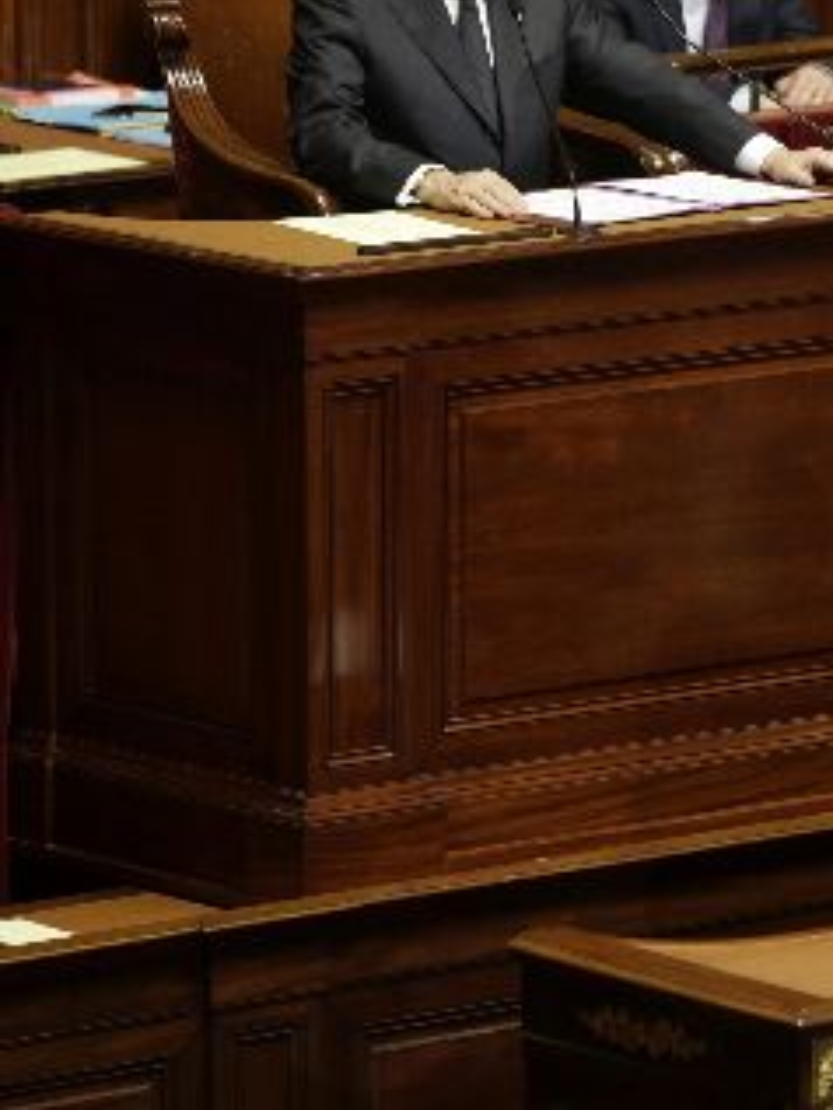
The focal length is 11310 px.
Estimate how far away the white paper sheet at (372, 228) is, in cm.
1443.0
